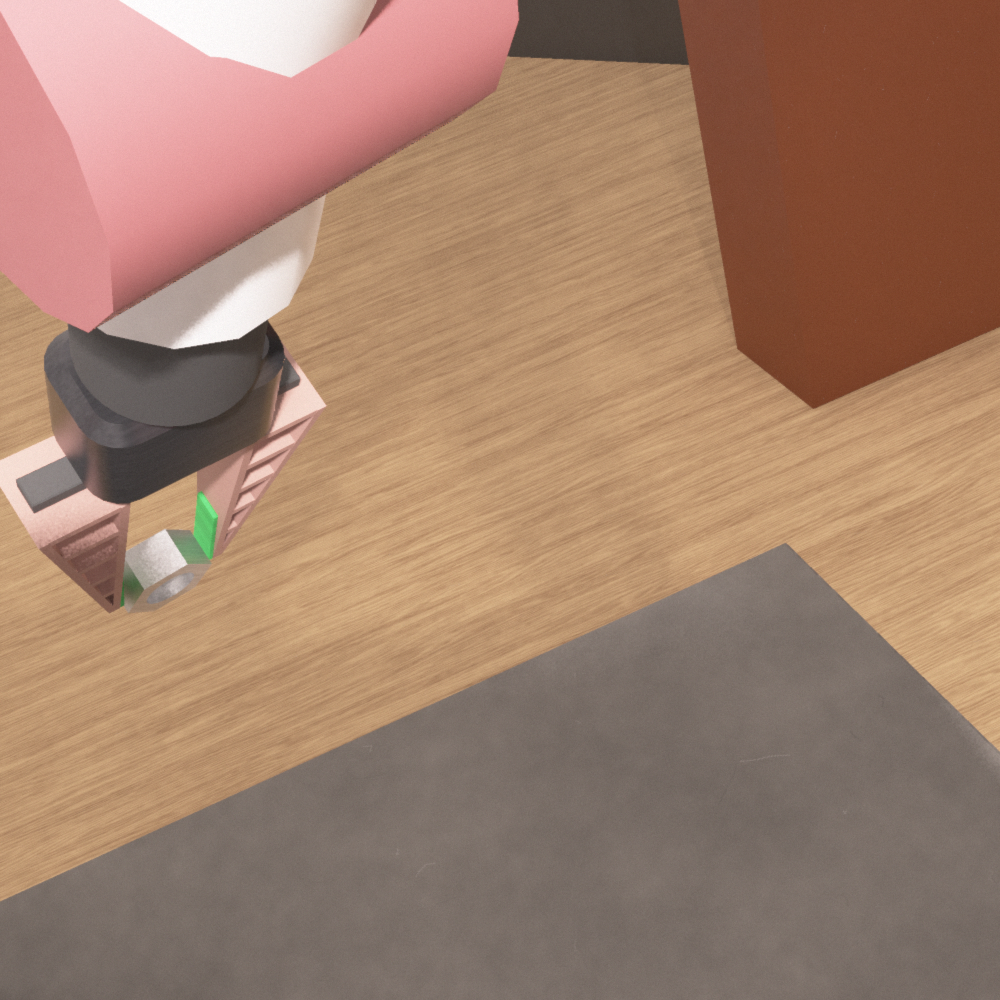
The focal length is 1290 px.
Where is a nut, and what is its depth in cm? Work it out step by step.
Location: (162, 569)
Endpoints: (124, 590), (199, 545)
Size in the image = sqrt((199 - 124)^2 + (590 - 545)^2) = 87 px
Physical size: about 3.3 cm
Depth = focal length * physical size / size in the image = 1290 * 3.3 / 87 = 48.9 cm
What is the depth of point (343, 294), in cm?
273.2
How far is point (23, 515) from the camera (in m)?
0.381
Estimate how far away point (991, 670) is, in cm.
147.6
